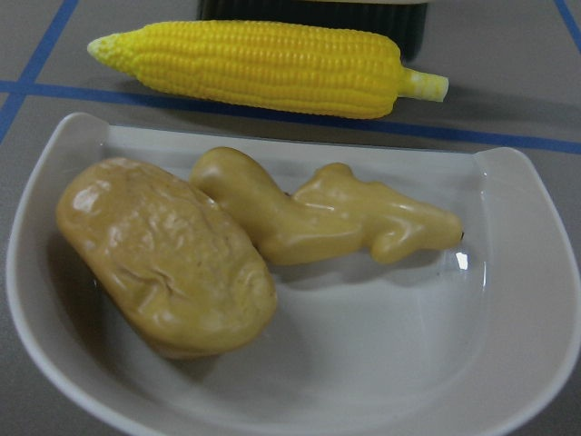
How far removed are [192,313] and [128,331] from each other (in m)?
0.061

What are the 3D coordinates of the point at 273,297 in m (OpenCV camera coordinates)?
(-0.006, 0.028, 0.155)

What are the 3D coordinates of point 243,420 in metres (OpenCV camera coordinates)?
(-0.019, 0.081, 0.171)

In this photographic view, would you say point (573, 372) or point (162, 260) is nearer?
point (162, 260)

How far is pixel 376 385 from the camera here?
0.183 m

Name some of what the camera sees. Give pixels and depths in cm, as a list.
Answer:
- pan [408,364]: 18.9 cm

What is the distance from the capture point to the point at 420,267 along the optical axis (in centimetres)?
21.5

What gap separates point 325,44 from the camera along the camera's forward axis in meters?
0.227

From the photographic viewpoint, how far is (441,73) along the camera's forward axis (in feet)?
0.985

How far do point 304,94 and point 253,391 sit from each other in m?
0.153

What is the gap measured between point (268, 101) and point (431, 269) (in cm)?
12.7

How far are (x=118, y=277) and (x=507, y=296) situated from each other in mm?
174

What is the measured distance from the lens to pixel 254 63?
0.740ft

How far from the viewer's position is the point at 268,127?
0.257 metres

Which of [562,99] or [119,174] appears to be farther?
[562,99]

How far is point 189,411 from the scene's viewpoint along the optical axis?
170 mm

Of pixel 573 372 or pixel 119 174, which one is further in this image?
pixel 573 372

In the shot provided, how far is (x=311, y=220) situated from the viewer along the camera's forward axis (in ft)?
0.603
